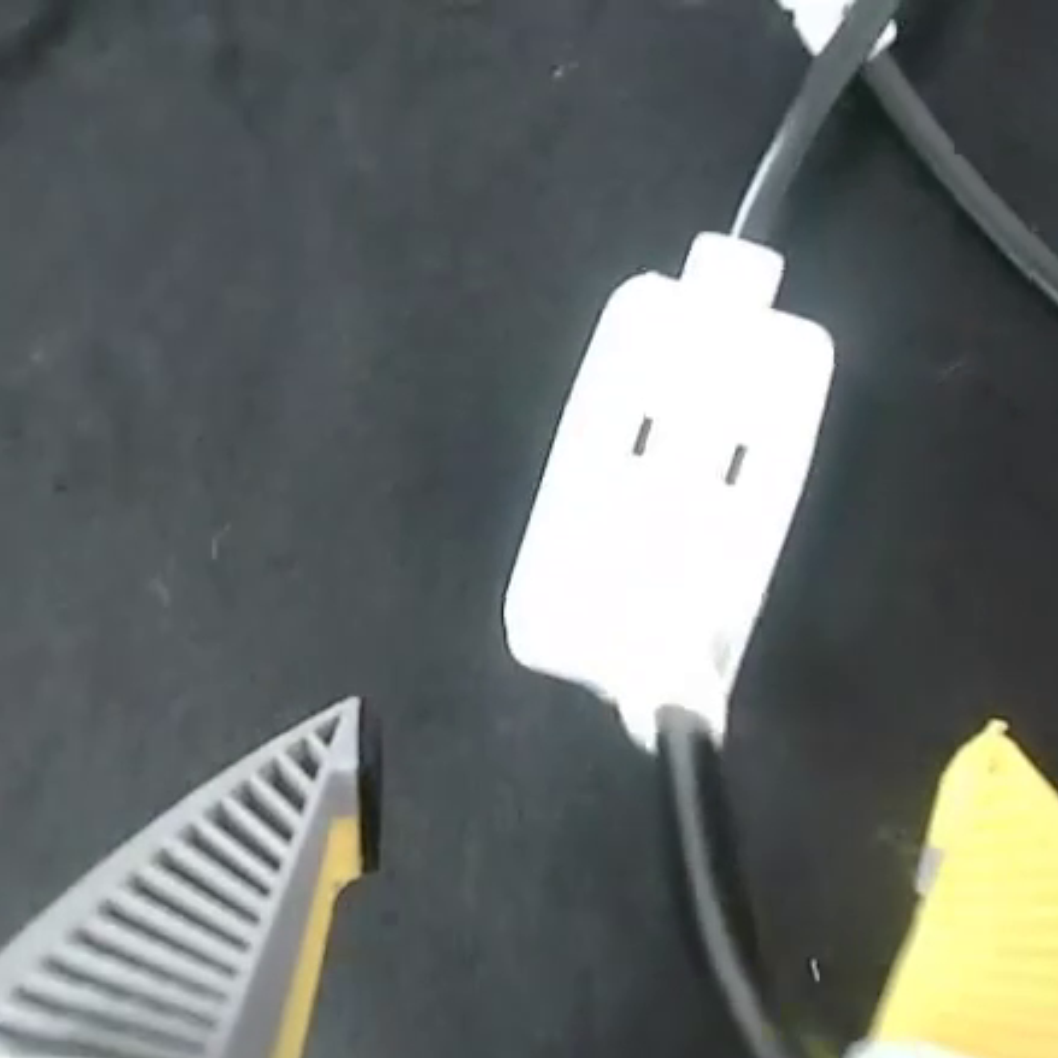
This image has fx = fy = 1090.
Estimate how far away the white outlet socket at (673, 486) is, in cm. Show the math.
True size: about 2.9 cm
Opposite edges: (553, 447), (789, 524)
Size in pixels = sqrt((789 - 553)^2 + (524 - 447)^2) = 248 px
Distance = focal length * true size / size in pixels = 1090 * 2.9 / 248 = 12.7 cm
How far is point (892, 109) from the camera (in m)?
0.144
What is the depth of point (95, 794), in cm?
16.1
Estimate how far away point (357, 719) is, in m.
0.122
